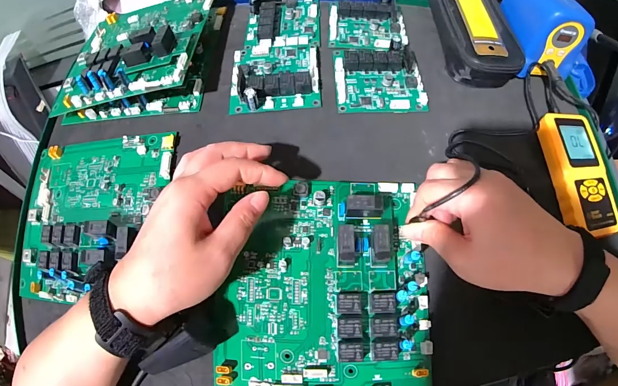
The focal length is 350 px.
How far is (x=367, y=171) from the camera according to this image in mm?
313

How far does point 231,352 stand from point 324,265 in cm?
10.6

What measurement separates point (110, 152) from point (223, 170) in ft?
0.634

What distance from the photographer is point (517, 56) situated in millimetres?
322

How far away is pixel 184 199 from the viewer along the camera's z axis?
204mm

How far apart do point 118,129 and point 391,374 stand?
0.361m

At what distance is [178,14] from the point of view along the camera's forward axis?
1.212ft

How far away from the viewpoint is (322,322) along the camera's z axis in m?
0.262

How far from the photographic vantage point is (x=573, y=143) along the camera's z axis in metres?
0.288

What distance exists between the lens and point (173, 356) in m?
0.225

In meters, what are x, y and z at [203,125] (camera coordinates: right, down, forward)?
(-0.110, -0.067, 0.344)

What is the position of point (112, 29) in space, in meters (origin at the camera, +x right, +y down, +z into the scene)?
(-0.286, -0.214, 0.389)

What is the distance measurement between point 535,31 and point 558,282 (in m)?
0.297

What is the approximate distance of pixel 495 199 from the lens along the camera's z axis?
19.2 centimetres

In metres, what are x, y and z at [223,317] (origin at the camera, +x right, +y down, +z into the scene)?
(-0.071, 0.097, 0.260)

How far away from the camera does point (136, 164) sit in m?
0.324
